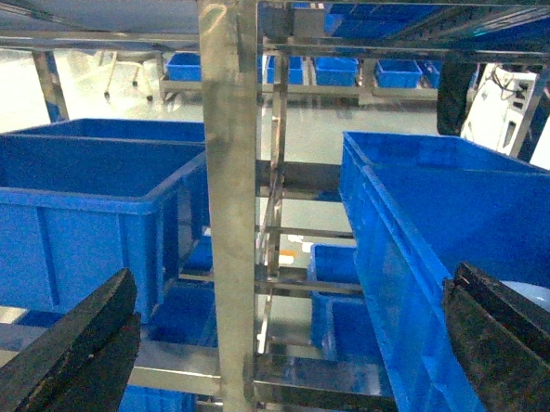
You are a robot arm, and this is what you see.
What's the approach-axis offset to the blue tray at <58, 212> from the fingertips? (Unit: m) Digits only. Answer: 0.29
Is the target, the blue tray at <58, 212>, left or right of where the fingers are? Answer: left
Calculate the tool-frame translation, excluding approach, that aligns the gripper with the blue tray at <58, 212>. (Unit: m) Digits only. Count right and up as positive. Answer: -0.24, -0.16
